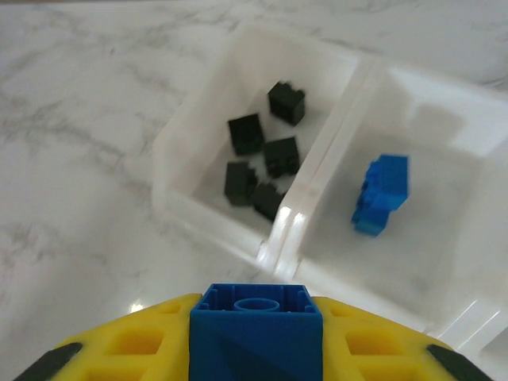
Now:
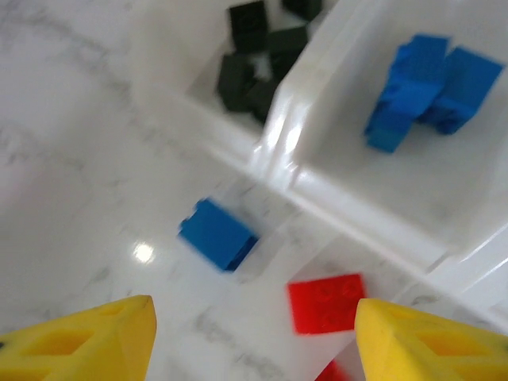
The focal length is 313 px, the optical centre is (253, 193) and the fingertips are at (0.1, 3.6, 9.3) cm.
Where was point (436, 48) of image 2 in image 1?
[399, 165]
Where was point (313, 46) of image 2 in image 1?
[304, 168]
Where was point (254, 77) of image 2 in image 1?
[254, 177]
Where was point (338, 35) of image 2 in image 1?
[324, 160]
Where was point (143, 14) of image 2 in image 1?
[165, 142]
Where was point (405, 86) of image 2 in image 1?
[380, 194]
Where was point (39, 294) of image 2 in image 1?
out of view
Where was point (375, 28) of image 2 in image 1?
[351, 146]
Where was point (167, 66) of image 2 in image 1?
[181, 175]
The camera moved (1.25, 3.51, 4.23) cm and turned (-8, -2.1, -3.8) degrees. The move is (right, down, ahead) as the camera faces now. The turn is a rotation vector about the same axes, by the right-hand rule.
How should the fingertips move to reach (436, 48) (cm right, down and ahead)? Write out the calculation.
Match in image 1: (399, 165)
Lens distortion: small
Without the rotation = (399, 165) rotated by (8, 2.1, 3.8) degrees = (420, 130)
Disparity in y = 130 - 48 = 82 px
Pixels from centre = 130 - 193 = -63 px
Depth = (focal length * move down - pixels from centre * move ahead) / disparity = (313 * 3.51 - (-63) * 4.23) / 82 = (1098.63 - (-266.49)) / 82 = 1365.12 / 82 = 16.6 cm
Right of the camera = (x - centre x) * depth / focal length = (436 - 253) * 16.6 / 313 = 9.7 cm
Down from the camera = (y - centre y) * depth / focal length = (48 - 193) * 16.6 / 313 = -7.7 cm
Offset = (right, down, depth) - fingertips = (9.7, -7.7, 16.6) - (0.1, 3.6, 9.3) = (9.6, -11.3, 7.3) cm
Is that point where the fingertips would close? no
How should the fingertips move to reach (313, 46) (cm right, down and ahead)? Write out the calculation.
Match in image 1: (304, 168)
Lens distortion: small
Without the rotation = (304, 168) rotated by (8, 2.1, 3.8) degrees = (320, 127)
Disparity in y = 127 - 46 = 81 px
Pixels from centre = 127 - 193 = -66 px
Depth = (focal length * move down - pixels from centre * move ahead) / disparity = (313 * 3.51 - (-66) * 4.23) / 81 = (1098.63 - (-279.18)) / 81 = 1377.81 / 81 = 17.0 cm
Right of the camera = (x - centre x) * depth / focal length = (313 - 253) * 17.0 / 313 = 3.3 cm
Down from the camera = (y - centre y) * depth / focal length = (46 - 193) * 17.0 / 313 = -8.0 cm
Offset = (right, down, depth) - fingertips = (3.3, -8.0, 17.0) - (0.1, 3.6, 9.3) = (3.2, -11.6, 7.7) cm
Is that point where the fingertips would close? no
